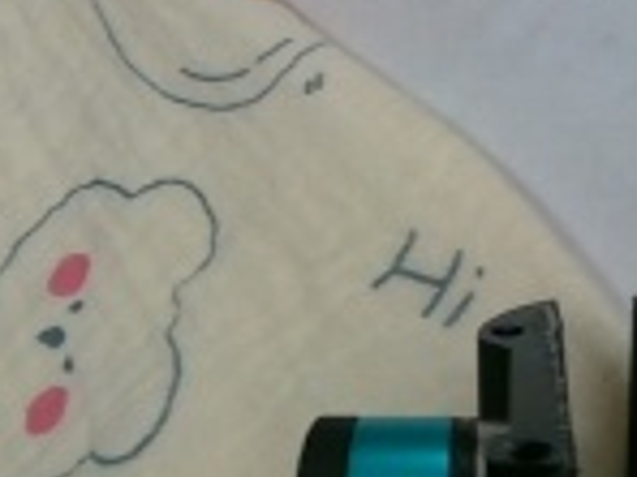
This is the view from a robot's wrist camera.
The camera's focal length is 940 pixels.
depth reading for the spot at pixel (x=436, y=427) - 84 millimeters
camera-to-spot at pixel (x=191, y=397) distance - 145 millimeters
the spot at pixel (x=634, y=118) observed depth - 131 millimeters
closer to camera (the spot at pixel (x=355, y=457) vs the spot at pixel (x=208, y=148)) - the spot at pixel (x=355, y=457)
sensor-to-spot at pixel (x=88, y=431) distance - 151 millimeters
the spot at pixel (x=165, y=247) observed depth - 163 millimeters
